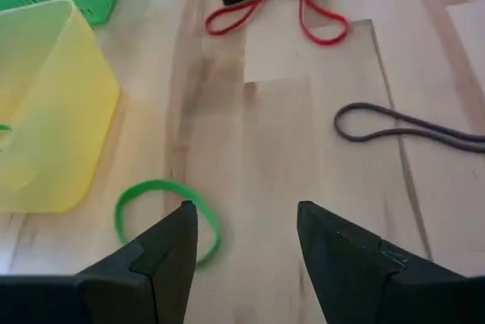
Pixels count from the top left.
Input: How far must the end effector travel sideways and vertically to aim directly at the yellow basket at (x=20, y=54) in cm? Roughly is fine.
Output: Shift it 17 cm left and 6 cm up.
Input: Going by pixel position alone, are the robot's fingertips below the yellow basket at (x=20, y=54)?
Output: Yes.
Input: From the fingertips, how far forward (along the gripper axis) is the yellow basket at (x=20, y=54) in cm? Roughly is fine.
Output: About 14 cm along the axis.
